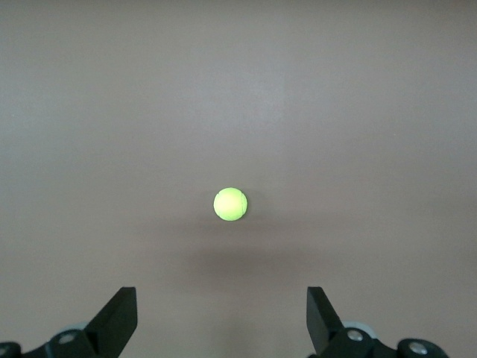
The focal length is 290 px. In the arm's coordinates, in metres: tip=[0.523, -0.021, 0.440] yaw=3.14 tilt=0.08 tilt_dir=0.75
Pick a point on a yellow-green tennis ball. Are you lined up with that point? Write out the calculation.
Yellow-green tennis ball: at (231, 201)
Going straight down, the gripper lands at: (248, 181)
Gap right in the picture: about -0.032 m
Gap up in the picture: about -0.031 m
Picture right, in the arm's axes = (cos(yaw), sin(yaw)) = (cos(3.14), sin(3.14)) = (-1.000, 0.002)
Picture up, in the arm's axes = (-sin(yaw), cos(yaw)) = (-0.002, -1.000)
Move = gap right * picture right + gap up * picture up = -0.032 * (-1.000, 0.002) + (-0.031) * (-0.002, -1.000) = (0.032, 0.031) m
New position = tip + move = (0.523, -0.021) + (0.032, 0.031) = (0.555, 0.010) m
Length of the move = sqrt(0.032^2 + 0.031^2) = 0.045 m
Lined up (within 0.02 m)? 0.045 >= 0.02, so no
